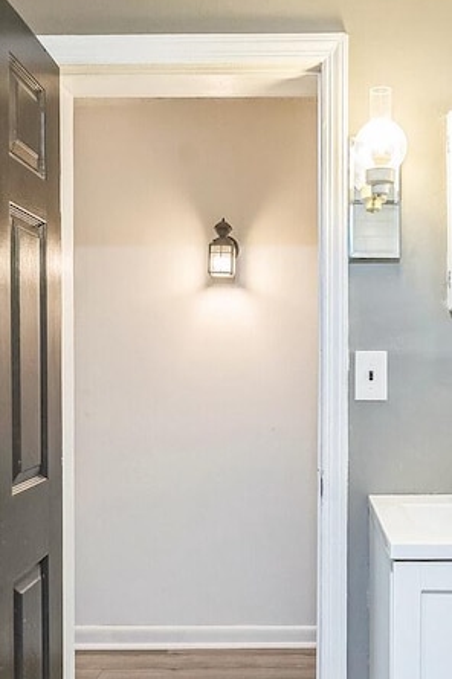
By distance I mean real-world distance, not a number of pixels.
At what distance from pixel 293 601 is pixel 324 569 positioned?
145 centimetres

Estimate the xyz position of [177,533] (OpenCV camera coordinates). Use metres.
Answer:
(-0.21, 0.86, 3.52)

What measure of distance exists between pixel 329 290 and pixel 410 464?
20.2 inches

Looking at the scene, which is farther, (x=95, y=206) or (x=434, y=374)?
(x=95, y=206)

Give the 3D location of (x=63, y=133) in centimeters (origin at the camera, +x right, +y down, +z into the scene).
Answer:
(-43, -55, 231)

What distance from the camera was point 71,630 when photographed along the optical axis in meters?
2.30

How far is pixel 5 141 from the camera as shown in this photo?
1807 mm

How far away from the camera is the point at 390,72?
2188 millimetres

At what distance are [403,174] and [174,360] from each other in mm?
1658

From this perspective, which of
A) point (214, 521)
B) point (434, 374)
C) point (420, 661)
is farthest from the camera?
point (214, 521)

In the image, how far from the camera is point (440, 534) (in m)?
1.57

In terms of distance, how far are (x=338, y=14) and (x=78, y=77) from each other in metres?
0.72

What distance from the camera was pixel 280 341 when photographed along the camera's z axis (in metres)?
3.52

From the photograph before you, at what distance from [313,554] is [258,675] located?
0.56 metres

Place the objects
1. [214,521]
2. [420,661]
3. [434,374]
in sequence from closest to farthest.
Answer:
[420,661] → [434,374] → [214,521]

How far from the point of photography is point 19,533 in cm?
181

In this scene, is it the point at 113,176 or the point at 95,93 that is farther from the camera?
the point at 113,176

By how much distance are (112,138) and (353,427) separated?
80.8 inches

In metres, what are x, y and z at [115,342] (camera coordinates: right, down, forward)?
(-0.47, 0.02, 3.60)

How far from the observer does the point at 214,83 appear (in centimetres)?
233

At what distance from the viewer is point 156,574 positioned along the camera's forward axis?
3.52 meters

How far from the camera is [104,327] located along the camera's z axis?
361cm

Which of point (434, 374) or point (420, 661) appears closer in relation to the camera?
point (420, 661)
